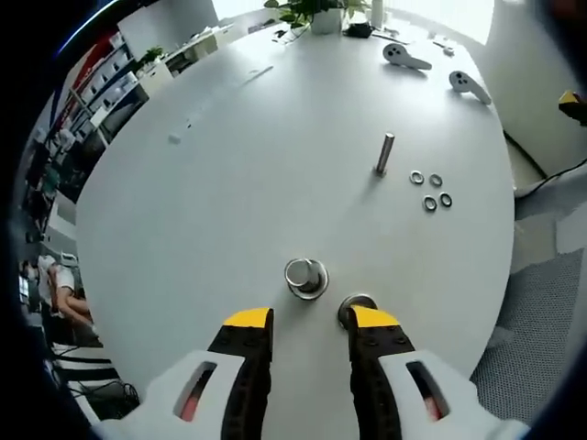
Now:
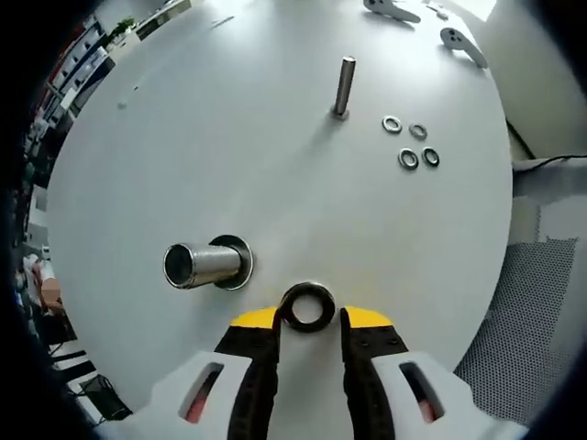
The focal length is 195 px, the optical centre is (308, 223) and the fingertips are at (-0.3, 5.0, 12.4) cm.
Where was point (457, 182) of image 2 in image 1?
[466, 218]
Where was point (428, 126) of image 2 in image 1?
[443, 174]
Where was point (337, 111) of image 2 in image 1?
[379, 170]
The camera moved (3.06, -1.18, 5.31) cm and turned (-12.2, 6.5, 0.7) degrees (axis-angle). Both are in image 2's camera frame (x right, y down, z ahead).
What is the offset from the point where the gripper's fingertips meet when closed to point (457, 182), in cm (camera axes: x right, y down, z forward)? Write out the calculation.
Match in image 1: (466, 218)
Lens distortion: too large to triangulate
Depth ≈ 13.5 cm
Right of the camera ≈ 13.3 cm
Down from the camera ≈ -3.7 cm
From the fingertips = (right, down, depth) - fingertips = (13.3, -3.7, 13.5) - (-0.3, 5.0, 12.4) = (13.6, -8.7, 1.1) cm
Between the fingers? no
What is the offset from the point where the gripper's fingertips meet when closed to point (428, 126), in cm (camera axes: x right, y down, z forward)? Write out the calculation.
Match in image 1: (443, 174)
Lens distortion: too large to triangulate
Depth ≈ 14.4 cm
Right of the camera ≈ 11.5 cm
Down from the camera ≈ -9.4 cm
From the fingertips = (right, down, depth) - fingertips = (11.5, -9.4, 14.4) - (-0.3, 5.0, 12.4) = (11.8, -14.4, 2.0) cm
Between the fingers? no
